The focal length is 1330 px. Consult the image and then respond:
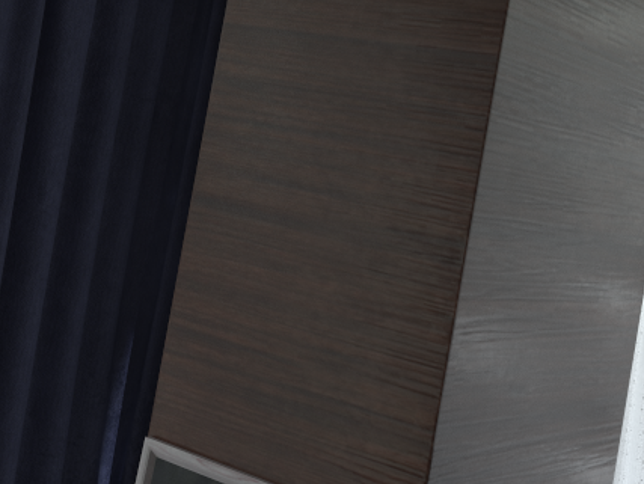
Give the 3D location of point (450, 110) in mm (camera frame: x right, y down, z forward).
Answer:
(187, -193, 1979)

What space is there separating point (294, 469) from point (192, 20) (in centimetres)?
217

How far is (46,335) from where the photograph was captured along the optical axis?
12.4 ft

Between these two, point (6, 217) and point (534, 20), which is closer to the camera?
point (534, 20)

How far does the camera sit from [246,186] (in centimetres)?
216

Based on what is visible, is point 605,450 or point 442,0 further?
point 605,450

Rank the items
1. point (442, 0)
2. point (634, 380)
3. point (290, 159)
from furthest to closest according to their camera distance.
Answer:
point (634, 380) > point (290, 159) > point (442, 0)

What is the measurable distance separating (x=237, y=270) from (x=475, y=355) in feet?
1.29

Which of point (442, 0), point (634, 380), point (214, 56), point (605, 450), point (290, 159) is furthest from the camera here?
point (214, 56)

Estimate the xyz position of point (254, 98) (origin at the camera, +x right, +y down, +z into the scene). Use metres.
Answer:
(-0.11, -0.23, 2.16)

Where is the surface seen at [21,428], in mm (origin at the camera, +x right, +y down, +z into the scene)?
(-813, 505, 3650)

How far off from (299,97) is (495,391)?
538 millimetres

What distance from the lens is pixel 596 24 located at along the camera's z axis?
2226 millimetres

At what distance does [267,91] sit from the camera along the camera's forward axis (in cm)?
214

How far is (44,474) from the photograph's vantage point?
12.5 ft

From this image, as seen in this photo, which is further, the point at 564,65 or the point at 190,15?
the point at 190,15

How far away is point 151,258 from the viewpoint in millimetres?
4041

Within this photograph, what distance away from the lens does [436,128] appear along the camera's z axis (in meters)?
1.99

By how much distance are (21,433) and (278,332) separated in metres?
1.75

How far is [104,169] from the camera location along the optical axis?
3732 millimetres

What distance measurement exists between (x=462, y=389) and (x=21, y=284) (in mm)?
1843

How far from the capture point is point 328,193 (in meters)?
2.08

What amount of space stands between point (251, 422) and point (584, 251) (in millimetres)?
649
